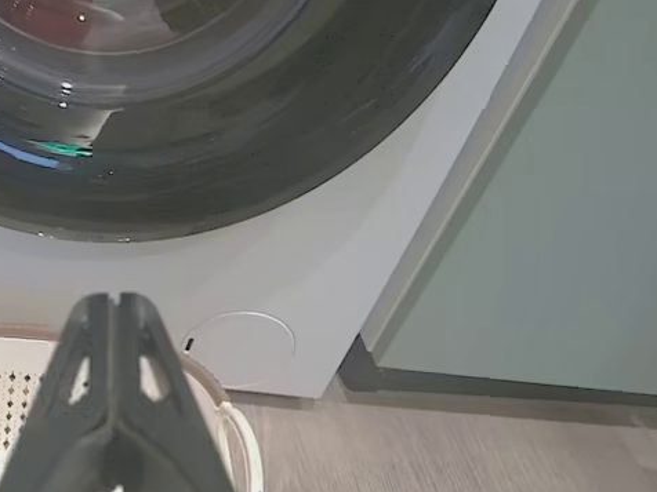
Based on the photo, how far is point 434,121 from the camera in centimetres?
54.4

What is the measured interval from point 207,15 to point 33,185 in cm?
17.2

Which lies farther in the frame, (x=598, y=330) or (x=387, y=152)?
(x=598, y=330)

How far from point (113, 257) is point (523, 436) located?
54.3 centimetres

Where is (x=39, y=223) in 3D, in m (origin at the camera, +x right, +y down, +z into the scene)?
(-0.212, -0.016, 0.475)

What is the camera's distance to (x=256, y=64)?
1.510 ft

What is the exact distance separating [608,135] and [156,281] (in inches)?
14.83

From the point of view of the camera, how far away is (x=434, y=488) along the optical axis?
2.459 feet

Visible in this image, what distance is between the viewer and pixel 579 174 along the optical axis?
617mm

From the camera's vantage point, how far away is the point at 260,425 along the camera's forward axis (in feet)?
2.377

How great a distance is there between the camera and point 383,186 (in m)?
0.571

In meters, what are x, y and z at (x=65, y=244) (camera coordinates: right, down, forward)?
(-0.216, -0.001, 0.537)

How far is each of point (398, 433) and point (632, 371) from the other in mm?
254

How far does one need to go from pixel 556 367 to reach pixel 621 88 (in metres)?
0.335

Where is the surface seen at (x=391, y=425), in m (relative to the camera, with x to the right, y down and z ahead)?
(0.064, 0.197, 0.799)

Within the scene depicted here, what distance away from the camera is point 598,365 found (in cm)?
81.0

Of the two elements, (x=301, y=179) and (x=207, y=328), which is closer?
(x=301, y=179)

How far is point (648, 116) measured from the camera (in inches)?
23.36

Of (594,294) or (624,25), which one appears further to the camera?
(594,294)

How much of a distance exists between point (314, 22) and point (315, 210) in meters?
0.167

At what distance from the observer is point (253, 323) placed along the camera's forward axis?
649 mm
